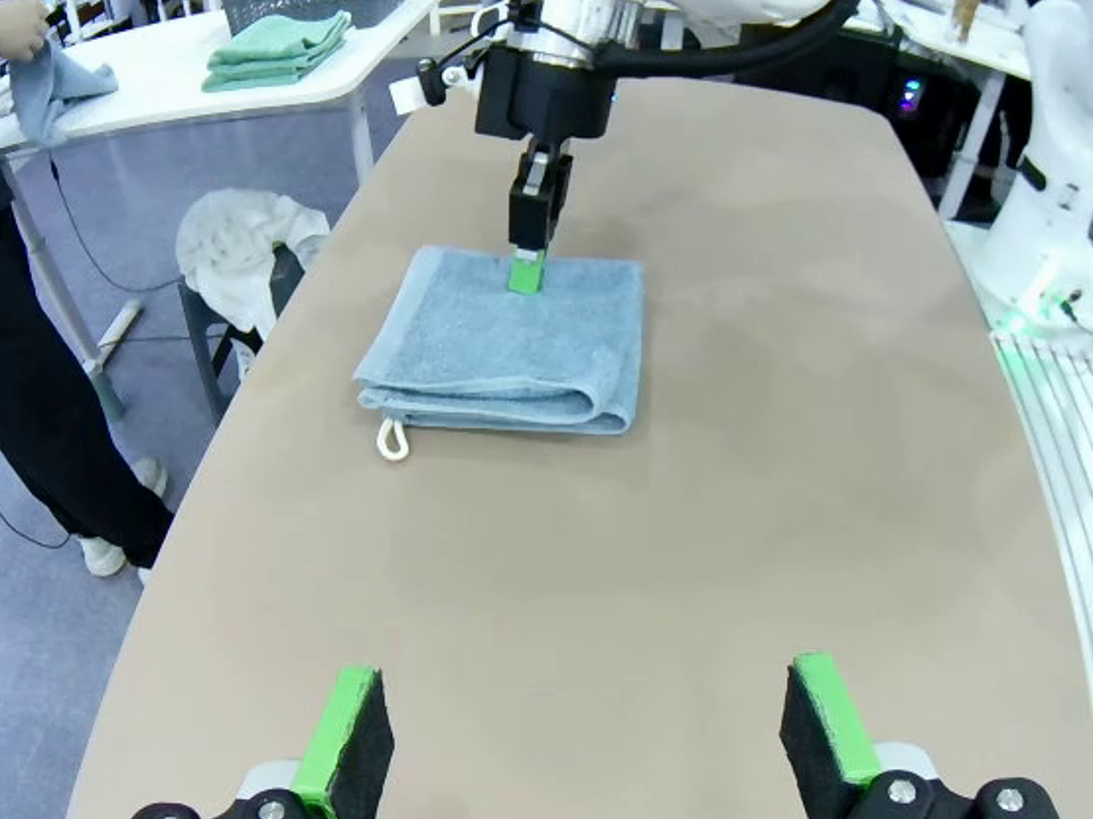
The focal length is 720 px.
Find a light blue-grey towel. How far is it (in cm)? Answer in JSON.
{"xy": [472, 352], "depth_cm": 50.3}
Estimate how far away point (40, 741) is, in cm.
111.8
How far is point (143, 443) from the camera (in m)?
1.59
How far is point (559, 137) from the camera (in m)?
0.44
